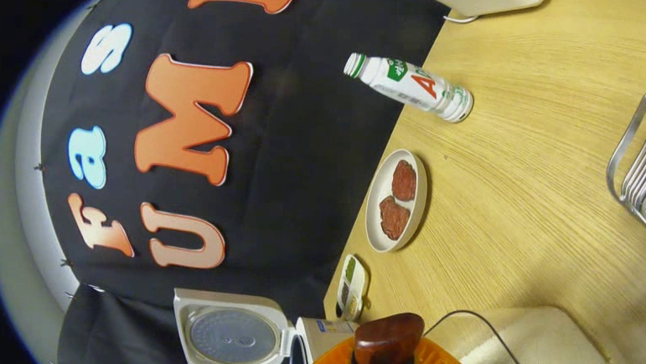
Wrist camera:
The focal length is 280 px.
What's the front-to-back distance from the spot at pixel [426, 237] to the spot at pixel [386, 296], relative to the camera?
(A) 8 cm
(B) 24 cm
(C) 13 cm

(A)

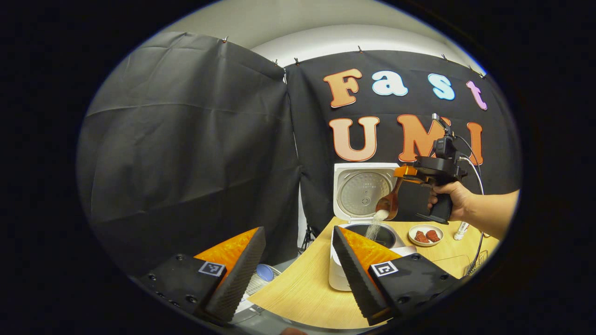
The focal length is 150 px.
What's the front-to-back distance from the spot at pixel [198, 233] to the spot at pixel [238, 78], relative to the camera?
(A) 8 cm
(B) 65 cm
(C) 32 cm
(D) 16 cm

(D)

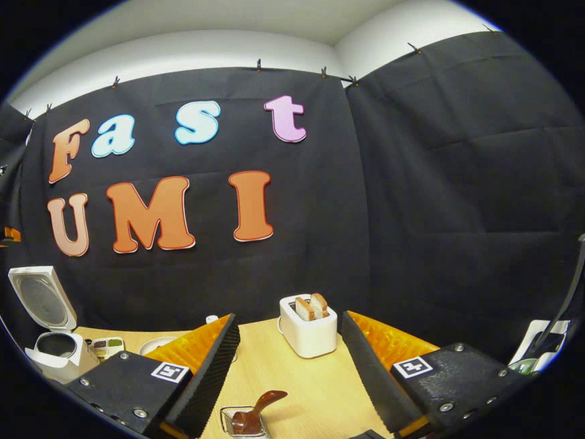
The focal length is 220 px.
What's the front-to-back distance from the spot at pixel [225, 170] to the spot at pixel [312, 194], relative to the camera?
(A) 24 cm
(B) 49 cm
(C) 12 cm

(C)

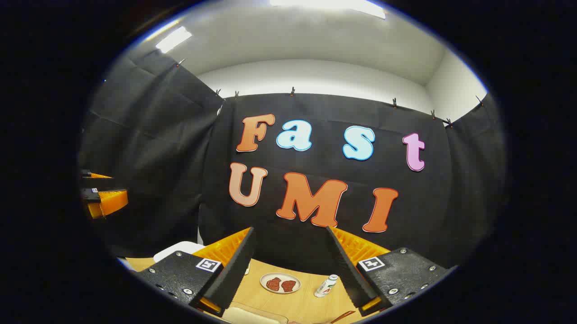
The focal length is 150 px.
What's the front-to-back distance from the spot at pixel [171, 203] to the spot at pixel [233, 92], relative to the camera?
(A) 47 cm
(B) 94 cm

(A)

